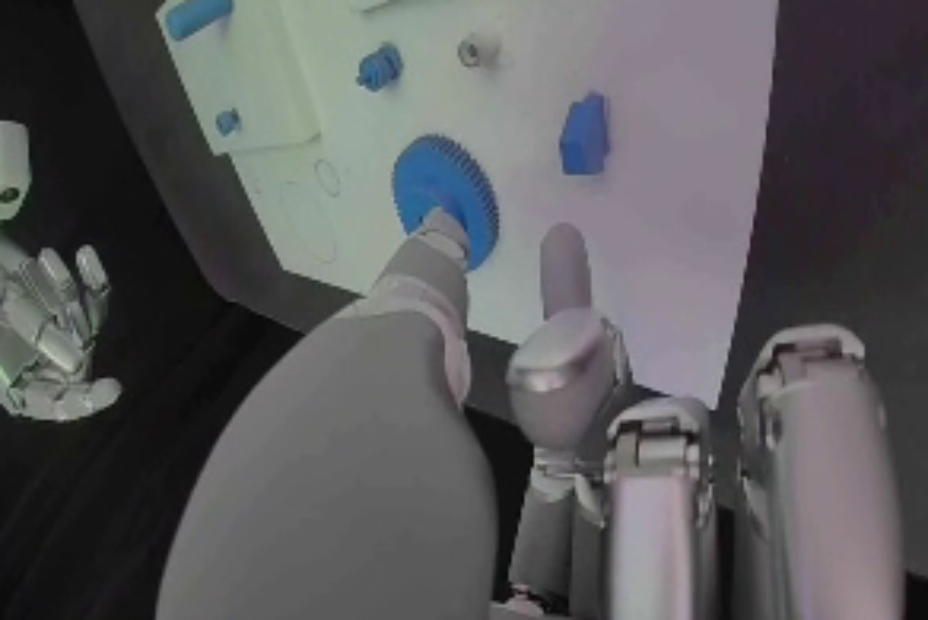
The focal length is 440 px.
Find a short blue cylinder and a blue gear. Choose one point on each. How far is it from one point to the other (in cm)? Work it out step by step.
Short blue cylinder: at (217, 1), depth ≈ 17.4 cm
Blue gear: at (433, 170), depth ≈ 19.6 cm
Gap across the image ≈ 14.5 cm
Depth gap = 19.6 - 17.4 = 2.2 cm
Straight-line distance = √(gap across the image² + depth gap²) = √(14.5² + 2.2²) = 14.7 cm
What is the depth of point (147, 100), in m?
0.328
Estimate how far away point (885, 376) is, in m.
0.150
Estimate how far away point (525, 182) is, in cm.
19.2
